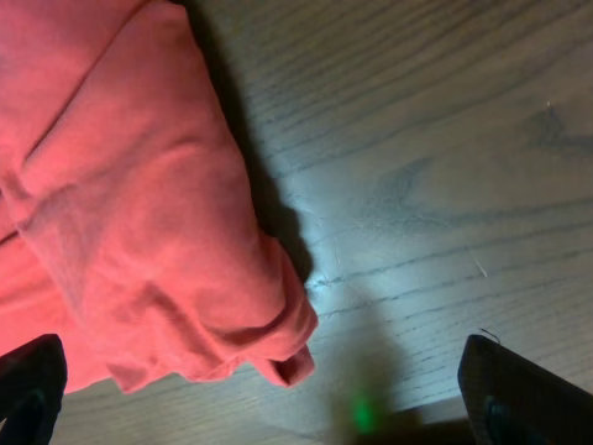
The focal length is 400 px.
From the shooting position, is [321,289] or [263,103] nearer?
[263,103]

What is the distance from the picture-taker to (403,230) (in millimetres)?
214

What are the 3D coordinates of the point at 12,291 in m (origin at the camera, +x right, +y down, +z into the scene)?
(-0.163, 0.040, 0.216)

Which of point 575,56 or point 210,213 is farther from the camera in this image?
point 575,56

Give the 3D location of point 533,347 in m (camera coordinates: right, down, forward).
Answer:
(0.140, 0.074, 0.250)

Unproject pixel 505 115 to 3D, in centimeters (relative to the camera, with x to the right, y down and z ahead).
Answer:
(9.4, -4.8, 18.8)

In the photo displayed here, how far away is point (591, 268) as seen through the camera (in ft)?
0.737

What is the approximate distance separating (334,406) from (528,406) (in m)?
0.218

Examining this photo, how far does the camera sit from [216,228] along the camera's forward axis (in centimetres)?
15.7

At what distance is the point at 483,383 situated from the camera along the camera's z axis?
0.295 feet

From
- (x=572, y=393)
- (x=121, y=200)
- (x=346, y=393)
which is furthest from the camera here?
(x=346, y=393)

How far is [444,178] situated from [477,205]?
24 mm

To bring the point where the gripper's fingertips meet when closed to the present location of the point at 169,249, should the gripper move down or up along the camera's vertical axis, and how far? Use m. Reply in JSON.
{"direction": "up", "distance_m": 0.024}

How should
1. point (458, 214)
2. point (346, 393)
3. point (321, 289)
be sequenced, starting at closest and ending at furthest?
1. point (458, 214)
2. point (321, 289)
3. point (346, 393)

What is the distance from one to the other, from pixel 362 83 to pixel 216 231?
0.092 m

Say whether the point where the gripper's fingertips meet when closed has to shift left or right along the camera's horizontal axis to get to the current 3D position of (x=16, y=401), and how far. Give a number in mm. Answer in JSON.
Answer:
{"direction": "left", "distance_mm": 46}

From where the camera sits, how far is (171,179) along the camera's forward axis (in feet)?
0.493

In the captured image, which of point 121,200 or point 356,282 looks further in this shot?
point 356,282

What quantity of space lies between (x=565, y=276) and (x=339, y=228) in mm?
125

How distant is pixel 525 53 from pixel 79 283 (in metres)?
0.216

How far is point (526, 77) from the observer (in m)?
0.181

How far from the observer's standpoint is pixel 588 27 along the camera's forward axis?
0.173 meters

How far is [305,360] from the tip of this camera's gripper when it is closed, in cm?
11.7

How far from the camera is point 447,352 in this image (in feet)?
0.826

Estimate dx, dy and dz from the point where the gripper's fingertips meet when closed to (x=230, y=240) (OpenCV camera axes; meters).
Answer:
(-0.018, -0.027, 0.065)

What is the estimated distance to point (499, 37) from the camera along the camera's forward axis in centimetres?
17.4
